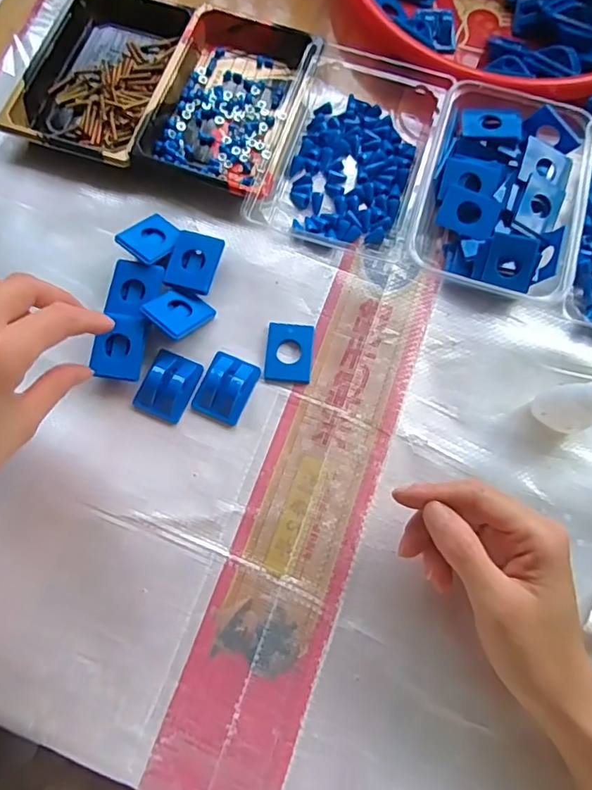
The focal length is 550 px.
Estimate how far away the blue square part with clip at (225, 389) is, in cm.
37.4
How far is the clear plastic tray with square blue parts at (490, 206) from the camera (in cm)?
41.0
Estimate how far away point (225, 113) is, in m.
0.422
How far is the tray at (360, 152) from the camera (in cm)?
42.7
